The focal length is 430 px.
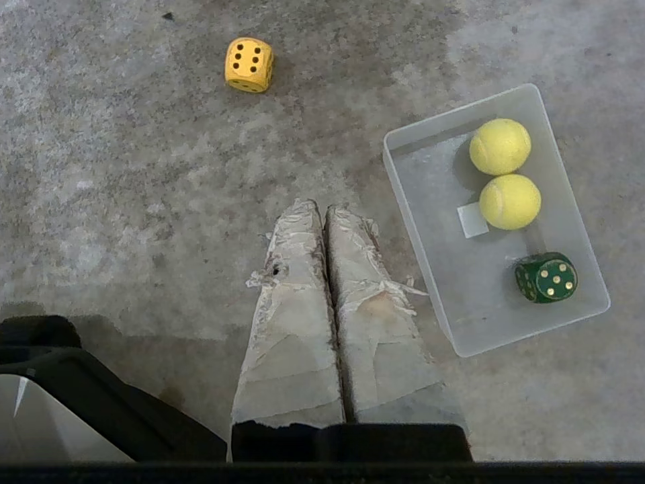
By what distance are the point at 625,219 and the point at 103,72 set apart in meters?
0.705

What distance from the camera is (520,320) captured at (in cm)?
54.6

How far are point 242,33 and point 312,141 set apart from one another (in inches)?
6.66

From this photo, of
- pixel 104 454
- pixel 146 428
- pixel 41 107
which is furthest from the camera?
pixel 41 107

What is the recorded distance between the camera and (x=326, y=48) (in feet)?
1.846

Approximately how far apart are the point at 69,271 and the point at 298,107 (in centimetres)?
37.8

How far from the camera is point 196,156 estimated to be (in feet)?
1.834

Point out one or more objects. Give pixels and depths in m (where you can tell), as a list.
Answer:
- clear box (443, 269)
- yellow die (250, 63): 0.509 m
- dark green die (545, 277): 0.524 m

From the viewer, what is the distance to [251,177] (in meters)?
0.562

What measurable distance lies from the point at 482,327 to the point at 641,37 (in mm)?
416

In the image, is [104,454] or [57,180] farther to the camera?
[57,180]

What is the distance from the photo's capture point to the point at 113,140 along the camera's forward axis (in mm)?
555

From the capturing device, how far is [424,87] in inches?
22.35

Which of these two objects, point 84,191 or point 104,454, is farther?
point 84,191

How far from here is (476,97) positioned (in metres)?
0.571

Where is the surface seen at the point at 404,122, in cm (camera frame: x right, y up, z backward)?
(10.3, 15.4, -56.7)

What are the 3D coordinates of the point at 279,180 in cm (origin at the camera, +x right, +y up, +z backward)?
(-5.7, 8.0, -56.3)

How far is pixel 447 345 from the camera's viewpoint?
573 mm
